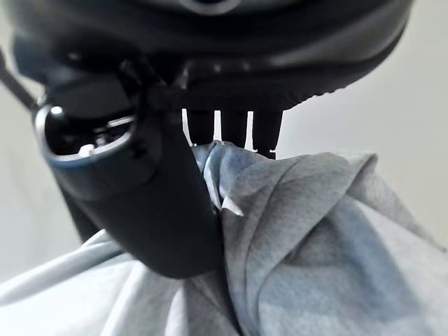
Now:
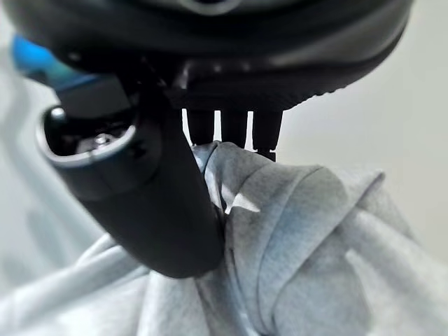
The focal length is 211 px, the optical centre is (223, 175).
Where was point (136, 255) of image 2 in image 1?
on the gripper
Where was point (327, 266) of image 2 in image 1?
moved
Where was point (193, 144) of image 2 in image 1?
on the gripper
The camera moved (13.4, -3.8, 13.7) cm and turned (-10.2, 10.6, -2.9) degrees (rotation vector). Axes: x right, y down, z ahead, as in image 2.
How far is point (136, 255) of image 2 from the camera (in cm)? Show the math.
Match in image 1: it moves with the camera, so can't triangulate
Depth ≈ 6.9 cm
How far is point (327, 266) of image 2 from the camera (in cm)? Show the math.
Match in image 1: it moved, so can't triangulate
Depth ≈ 7.7 cm
